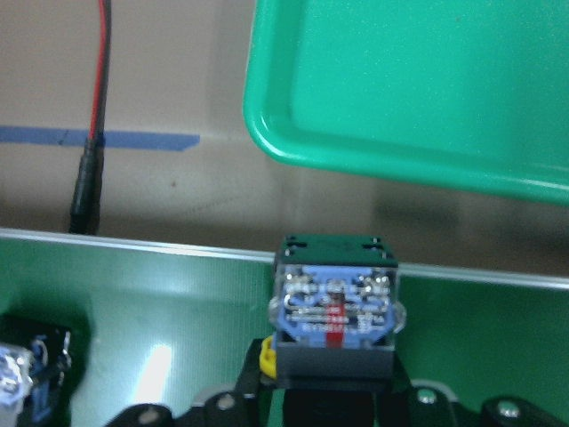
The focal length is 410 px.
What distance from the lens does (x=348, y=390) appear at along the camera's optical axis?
0.394 feet

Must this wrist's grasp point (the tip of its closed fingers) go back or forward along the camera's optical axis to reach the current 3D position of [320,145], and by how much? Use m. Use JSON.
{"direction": "forward", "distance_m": 0.049}

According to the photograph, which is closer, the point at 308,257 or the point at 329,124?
the point at 308,257

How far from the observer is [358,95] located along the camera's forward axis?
0.226 meters

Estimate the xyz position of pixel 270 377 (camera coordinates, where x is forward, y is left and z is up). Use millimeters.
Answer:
(128, 5, -51)

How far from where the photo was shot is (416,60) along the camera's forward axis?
0.223 metres

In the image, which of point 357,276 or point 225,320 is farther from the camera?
point 225,320

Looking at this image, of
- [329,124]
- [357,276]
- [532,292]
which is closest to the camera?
[357,276]

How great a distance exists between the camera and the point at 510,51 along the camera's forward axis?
0.219 metres

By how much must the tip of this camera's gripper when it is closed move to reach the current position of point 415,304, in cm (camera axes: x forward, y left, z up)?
(0.5, -4.0, 2.1)

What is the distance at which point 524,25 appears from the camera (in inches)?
8.58

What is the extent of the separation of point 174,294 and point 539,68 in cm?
21.7

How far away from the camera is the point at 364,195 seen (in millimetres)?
231

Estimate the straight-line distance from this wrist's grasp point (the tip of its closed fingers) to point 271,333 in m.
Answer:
0.022

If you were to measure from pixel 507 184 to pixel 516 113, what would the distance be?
4.7 centimetres

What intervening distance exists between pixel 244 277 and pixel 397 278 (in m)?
0.069

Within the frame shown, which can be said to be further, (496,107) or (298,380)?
(496,107)

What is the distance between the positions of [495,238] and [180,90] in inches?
7.64

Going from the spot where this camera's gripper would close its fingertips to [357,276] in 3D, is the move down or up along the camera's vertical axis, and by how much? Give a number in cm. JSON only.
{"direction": "up", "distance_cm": 3.9}

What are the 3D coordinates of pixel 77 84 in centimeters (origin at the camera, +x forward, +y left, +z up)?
(24.0, 12.1, 7.5)

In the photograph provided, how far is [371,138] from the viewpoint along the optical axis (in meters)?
0.227

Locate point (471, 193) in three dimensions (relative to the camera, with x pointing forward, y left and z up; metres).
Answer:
(0.226, -0.101, 0.011)

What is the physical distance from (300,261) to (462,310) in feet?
0.266

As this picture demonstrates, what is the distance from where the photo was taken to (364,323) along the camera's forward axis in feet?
0.388

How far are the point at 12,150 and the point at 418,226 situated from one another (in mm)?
240

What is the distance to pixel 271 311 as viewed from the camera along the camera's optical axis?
0.122 m

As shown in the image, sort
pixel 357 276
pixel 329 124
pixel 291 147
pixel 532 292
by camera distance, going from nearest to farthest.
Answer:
pixel 357 276 < pixel 532 292 < pixel 291 147 < pixel 329 124
